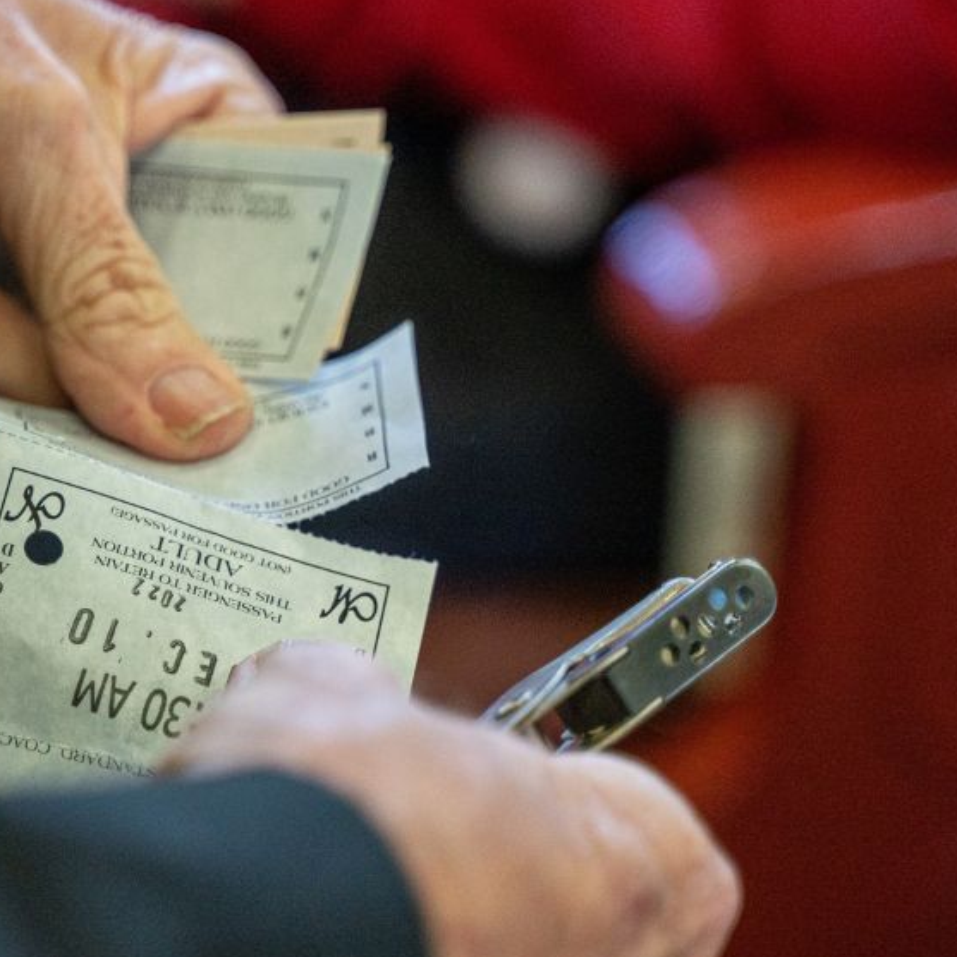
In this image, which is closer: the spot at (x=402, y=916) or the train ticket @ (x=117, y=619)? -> the spot at (x=402, y=916)
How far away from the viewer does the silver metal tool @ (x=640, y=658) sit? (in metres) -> approx. 0.391 meters
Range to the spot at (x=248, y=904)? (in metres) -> approx. 0.310 meters
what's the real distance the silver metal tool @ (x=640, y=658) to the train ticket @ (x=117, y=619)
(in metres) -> approx. 0.082 meters
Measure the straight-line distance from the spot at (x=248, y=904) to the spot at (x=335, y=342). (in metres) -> approx. 0.159 meters
